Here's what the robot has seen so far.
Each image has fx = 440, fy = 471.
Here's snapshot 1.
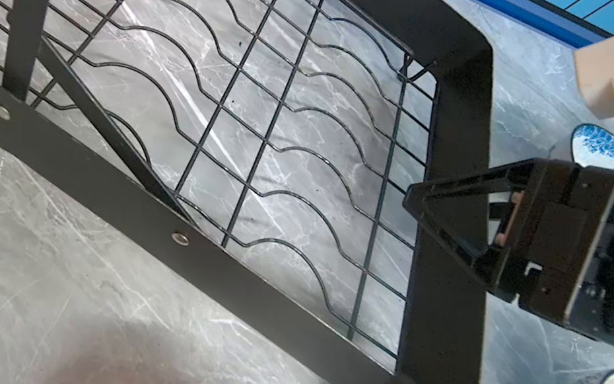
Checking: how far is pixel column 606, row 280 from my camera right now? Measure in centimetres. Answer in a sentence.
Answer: The camera is 24.8 cm from pixel column 606, row 280.
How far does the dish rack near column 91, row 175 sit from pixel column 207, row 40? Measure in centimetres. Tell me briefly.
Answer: Estimated: 15.7 cm.
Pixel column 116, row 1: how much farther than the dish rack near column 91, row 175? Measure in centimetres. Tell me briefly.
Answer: About 8.2 cm further away.
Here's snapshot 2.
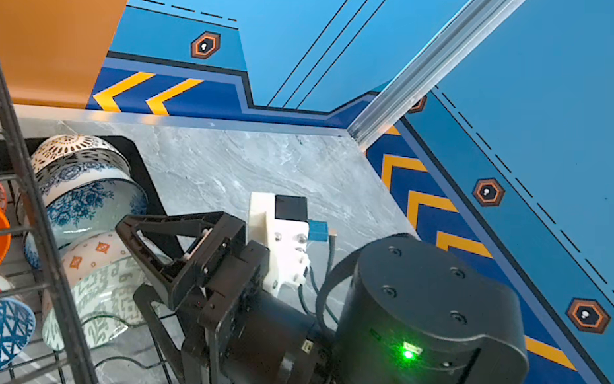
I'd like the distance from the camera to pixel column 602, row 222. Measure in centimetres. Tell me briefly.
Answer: Looks like 78.1 cm.
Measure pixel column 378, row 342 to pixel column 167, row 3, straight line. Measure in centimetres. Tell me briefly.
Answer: 43.0 cm
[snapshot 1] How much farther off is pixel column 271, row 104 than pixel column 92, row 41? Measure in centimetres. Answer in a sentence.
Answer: That's about 7.5 cm.
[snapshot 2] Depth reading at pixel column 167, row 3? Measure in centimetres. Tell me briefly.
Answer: About 49.4 cm from the camera.
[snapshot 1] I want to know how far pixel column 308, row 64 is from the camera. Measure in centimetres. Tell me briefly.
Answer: 37.1 cm, roughly.
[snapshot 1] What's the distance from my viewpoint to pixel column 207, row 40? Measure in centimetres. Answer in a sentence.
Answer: It's about 31.1 cm away.
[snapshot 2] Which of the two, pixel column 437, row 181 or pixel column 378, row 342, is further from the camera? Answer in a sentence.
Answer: That would be pixel column 437, row 181.
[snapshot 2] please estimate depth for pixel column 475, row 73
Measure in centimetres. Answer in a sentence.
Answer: The camera is 86.9 cm from pixel column 475, row 73.
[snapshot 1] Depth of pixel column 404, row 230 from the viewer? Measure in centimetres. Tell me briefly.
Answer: Looks like 37.1 cm.
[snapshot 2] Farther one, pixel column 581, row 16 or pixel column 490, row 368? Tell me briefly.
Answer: Probably pixel column 581, row 16.
